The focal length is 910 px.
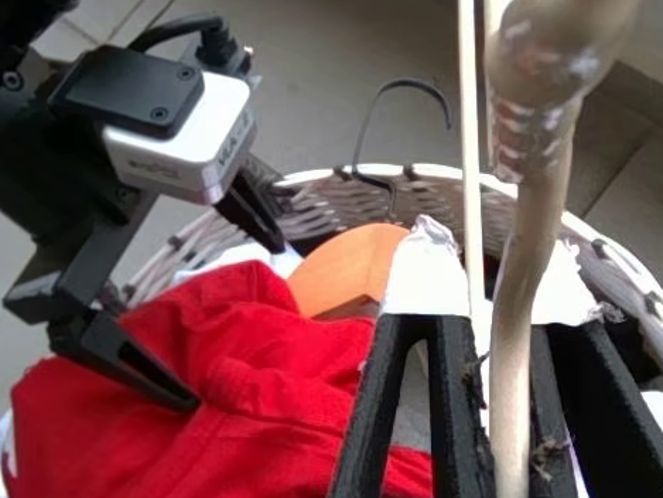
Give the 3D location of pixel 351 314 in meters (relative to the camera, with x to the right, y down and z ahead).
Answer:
(0.010, 0.032, 0.449)

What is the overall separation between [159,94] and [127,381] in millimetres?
125

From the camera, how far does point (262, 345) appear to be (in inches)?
16.28

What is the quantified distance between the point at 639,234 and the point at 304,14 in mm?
434

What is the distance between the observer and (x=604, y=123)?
82.3 cm

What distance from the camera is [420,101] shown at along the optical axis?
90.2 centimetres

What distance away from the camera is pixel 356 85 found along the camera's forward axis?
0.939m

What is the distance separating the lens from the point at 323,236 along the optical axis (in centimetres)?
54.1

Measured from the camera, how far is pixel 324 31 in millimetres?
976

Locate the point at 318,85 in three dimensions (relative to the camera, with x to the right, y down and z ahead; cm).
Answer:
(-1.2, -16.7, 95.7)

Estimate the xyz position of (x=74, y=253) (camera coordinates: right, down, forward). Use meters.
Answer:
(-0.091, 0.002, 0.335)

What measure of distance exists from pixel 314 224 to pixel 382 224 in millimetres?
66

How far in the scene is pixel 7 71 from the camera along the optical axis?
326 millimetres

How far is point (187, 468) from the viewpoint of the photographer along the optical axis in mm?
386

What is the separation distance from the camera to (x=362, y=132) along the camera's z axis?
36.06 inches
